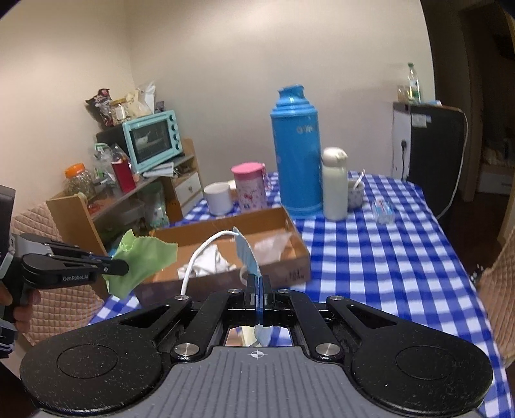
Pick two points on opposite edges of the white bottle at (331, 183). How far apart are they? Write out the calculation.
True span ≈ 6.6 cm
Endpoints: (322, 184), (348, 183)
Span in the image = sqrt((348 - 322)^2 + (184 - 183)^2) = 26 px
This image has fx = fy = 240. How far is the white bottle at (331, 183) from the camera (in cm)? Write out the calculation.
Distance from the camera = focal length * true span / span in the image = 240 * 6.6 / 26 = 60.9 cm
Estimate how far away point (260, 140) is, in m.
1.361
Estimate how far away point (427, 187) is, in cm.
87.8
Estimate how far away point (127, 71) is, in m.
1.265
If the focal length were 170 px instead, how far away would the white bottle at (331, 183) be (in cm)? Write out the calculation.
Distance from the camera = focal length * true span / span in the image = 170 * 6.6 / 26 = 43.2 cm
